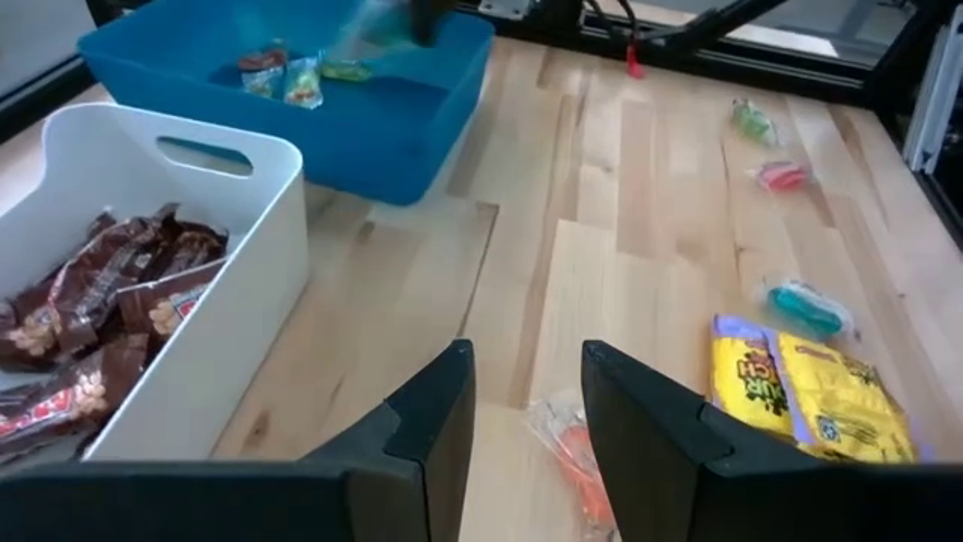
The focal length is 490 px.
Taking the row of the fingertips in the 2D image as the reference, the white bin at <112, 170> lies above it.
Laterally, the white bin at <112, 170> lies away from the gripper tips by 22.6 cm to the left.
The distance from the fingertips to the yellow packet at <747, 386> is 21.1 cm.
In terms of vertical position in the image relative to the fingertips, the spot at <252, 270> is further up.
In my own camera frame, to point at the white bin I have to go up.
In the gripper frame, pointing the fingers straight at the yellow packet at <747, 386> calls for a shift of 13.4 cm to the right and 9.3 cm down.
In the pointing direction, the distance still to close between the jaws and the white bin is 18.5 cm.
